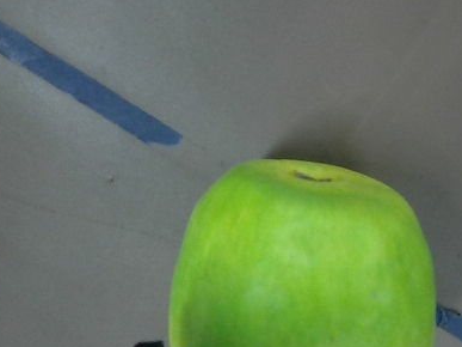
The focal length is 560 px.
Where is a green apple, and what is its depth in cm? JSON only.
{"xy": [302, 327], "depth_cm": 13.7}
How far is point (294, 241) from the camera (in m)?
0.14
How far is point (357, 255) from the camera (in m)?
0.14
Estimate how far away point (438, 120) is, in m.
0.20
